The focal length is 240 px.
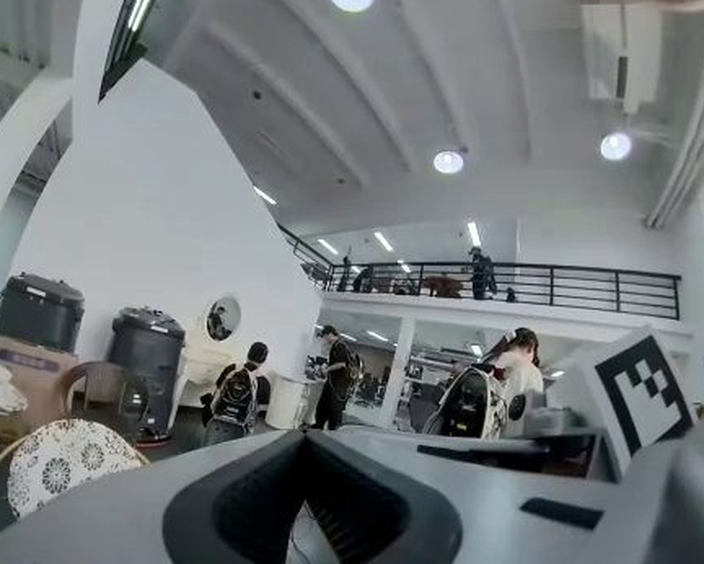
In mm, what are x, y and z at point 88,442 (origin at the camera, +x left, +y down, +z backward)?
(668, 412, -327)

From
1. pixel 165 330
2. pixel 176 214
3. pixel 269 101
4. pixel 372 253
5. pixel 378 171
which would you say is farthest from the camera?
pixel 372 253

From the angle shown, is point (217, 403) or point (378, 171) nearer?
point (217, 403)

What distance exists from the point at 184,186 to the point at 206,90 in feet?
13.878

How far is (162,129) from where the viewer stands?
1887 millimetres

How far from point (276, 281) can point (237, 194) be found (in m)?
1.219

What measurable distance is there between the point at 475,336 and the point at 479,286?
181.2 centimetres

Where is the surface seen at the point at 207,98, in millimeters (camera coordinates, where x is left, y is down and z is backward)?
(3051, -4402, -4456)

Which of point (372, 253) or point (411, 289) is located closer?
point (411, 289)

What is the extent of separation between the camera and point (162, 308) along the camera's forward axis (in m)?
1.916

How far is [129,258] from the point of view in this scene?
5.487 feet

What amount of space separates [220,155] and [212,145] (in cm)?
14.9

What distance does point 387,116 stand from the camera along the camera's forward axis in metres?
4.880

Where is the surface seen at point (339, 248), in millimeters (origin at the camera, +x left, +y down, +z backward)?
(428, -1231, -9091)

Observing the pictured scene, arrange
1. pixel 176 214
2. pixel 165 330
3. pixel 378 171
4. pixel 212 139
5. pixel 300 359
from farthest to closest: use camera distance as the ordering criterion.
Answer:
pixel 378 171 → pixel 300 359 → pixel 212 139 → pixel 176 214 → pixel 165 330

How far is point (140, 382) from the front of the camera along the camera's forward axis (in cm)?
110.4

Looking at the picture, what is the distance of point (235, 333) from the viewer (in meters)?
2.621

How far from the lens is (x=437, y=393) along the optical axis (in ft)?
7.620

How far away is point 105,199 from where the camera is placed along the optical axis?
4.849ft

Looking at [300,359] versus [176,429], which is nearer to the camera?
[176,429]

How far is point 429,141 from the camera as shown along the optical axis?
529.9cm

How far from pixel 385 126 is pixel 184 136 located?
428.1 centimetres

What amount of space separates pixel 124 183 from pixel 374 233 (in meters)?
7.031
